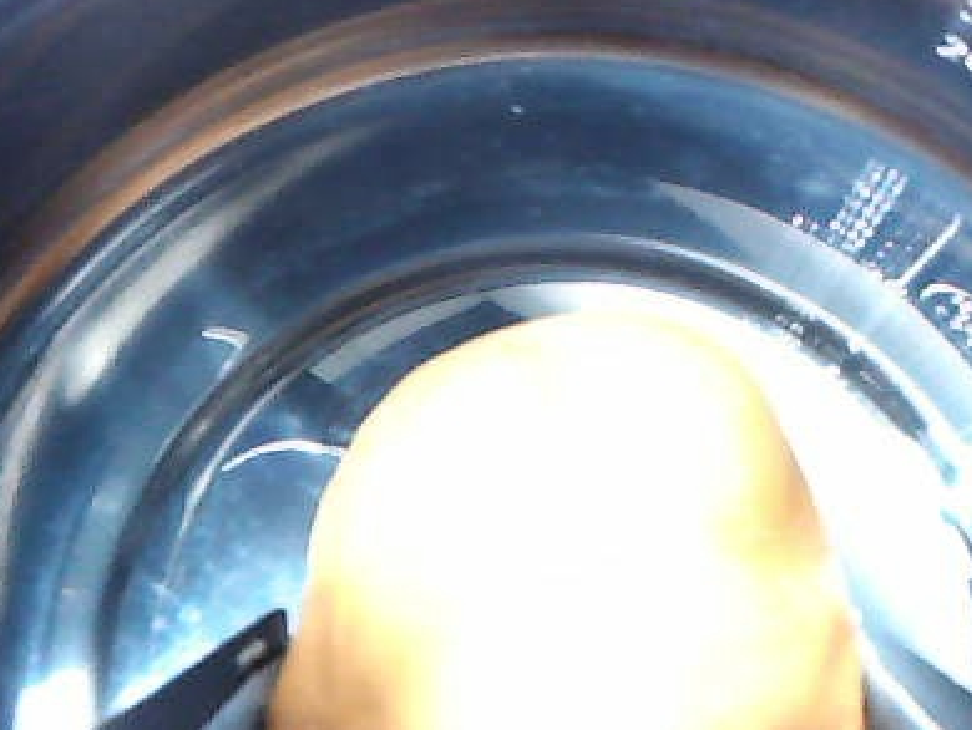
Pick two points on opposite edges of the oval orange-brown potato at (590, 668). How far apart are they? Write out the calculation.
True size: about 5.5 cm
Endpoints: (280, 668), (861, 668)
Size in the image = 861 - 280 = 581 px
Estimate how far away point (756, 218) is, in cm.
15.3
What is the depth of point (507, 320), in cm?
16.7
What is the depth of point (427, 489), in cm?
9.7
